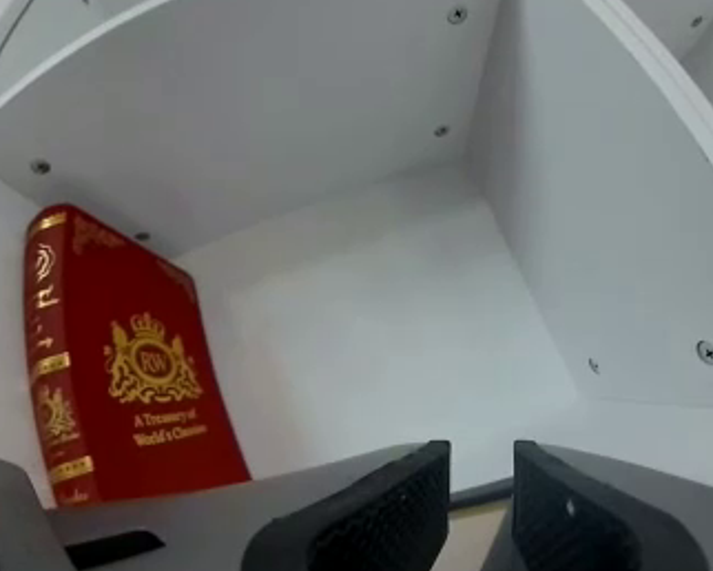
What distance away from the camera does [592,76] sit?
129 mm

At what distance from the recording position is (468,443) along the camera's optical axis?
287 millimetres

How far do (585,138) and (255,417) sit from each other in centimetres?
36.3

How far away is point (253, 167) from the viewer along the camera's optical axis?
0.29 meters

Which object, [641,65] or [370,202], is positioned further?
[370,202]

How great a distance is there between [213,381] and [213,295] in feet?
0.29

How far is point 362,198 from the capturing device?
363 mm

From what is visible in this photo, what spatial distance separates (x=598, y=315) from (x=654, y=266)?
0.252 feet

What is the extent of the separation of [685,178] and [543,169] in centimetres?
11.8

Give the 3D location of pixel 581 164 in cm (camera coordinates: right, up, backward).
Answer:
(13.2, 7.7, -16.5)

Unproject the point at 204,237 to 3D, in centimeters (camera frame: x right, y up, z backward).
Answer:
(-16.4, 5.0, -36.8)

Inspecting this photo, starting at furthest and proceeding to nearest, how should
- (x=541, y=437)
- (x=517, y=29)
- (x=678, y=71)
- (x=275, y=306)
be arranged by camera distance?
(x=275, y=306) → (x=541, y=437) → (x=517, y=29) → (x=678, y=71)

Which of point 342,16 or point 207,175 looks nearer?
point 342,16

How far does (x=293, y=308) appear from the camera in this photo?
34.9 centimetres

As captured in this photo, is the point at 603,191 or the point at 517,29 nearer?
the point at 603,191

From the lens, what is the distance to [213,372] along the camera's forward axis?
0.34 meters

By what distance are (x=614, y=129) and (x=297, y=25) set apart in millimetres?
194

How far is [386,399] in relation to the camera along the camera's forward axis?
1.019ft

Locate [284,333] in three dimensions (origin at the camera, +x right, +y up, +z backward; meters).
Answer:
(-0.072, -0.047, -0.345)

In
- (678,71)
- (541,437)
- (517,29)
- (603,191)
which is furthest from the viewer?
(541,437)

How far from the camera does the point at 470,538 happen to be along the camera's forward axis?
275mm

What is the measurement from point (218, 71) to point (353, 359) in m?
0.26

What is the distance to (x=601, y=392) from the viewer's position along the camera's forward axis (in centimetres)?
22.6
